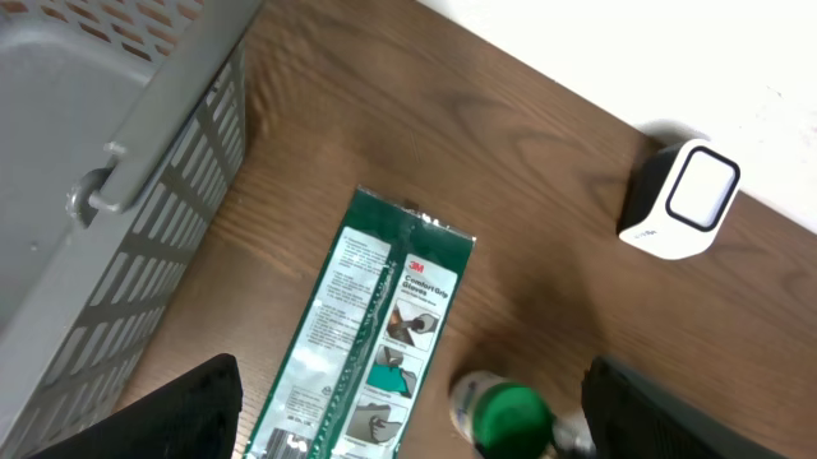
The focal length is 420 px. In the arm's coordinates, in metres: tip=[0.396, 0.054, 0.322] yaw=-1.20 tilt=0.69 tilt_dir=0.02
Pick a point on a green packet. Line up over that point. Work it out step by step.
Green packet: pixel (352, 371)
Spot straight below the gripper: (319, 325)
Error right in the picture ≈ 0.034 m
Error up in the picture ≈ -0.043 m
Picture right, in the arm's axes = (cos(yaw), sin(yaw)) = (cos(-1.20), sin(-1.20)) = (0.362, -0.932)
Picture up, in the arm's axes = (-sin(yaw), cos(yaw)) = (0.932, 0.362)
Move = error right · picture right + error up · picture up = 0.034 · (0.362, -0.932) + (-0.043) · (0.932, 0.362) = (-0.028, -0.047) m
Goal = tip + move = (0.396, 0.054) + (-0.028, -0.047) = (0.368, 0.007) m
Length of the move = √((-0.028)² + (-0.047)²) = 0.055 m
Lined up before moving (within 0.02 m)? 0.055 ≥ 0.02, so no
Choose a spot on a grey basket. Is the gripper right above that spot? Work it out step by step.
Grey basket: pixel (95, 259)
Spot straight below the gripper: (319, 325)
Error right in the picture ≈ -0.098 m
Error up in the picture ≈ 0.033 m
Picture right, in the arm's axes = (cos(yaw), sin(yaw)) = (cos(-1.20), sin(-1.20)) = (0.362, -0.932)
Picture up, in the arm's axes = (-sin(yaw), cos(yaw)) = (0.932, 0.362)
Move = error right · picture right + error up · picture up = -0.098 · (0.362, -0.932) + 0.033 · (0.932, 0.362) = (-0.005, 0.103) m
Goal = tip + move = (0.396, 0.054) + (-0.005, 0.103) = (0.391, 0.157) m
Length of the move = √((-0.005)² + 0.103²) = 0.103 m
Lined up (within 0.02 m)? 0.103 ≥ 0.02, so no
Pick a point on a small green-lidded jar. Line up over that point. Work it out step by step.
Small green-lidded jar: pixel (503, 420)
Spot straight below the gripper: (319, 325)
Error right in the picture ≈ 0.153 m
Error up in the picture ≈ -0.078 m
Picture right, in the arm's axes = (cos(yaw), sin(yaw)) = (cos(-1.20), sin(-1.20)) = (0.362, -0.932)
Picture up, in the arm's axes = (-sin(yaw), cos(yaw)) = (0.932, 0.362)
Move = error right · picture right + error up · picture up = 0.153 · (0.362, -0.932) + (-0.078) · (0.932, 0.362) = (-0.017, -0.171) m
Goal = tip + move = (0.396, 0.054) + (-0.017, -0.171) = (0.379, -0.117) m
Length of the move = √((-0.017)² + (-0.171)²) = 0.172 m
Lined up before moving (within 0.02 m)? 0.172 ≥ 0.02, so no
